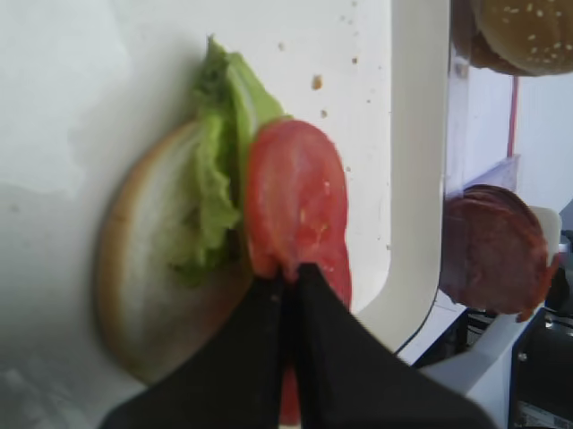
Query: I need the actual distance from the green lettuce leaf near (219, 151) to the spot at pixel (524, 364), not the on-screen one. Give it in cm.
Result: 36.2
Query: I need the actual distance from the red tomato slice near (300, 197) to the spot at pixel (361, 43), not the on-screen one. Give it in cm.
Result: 9.8
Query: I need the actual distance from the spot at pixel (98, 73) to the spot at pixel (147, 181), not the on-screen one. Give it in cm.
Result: 3.0
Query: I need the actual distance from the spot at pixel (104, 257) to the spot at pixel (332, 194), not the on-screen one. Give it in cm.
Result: 6.6
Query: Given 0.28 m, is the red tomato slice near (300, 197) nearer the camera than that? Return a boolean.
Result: true
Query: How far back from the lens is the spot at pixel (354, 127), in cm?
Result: 19.4
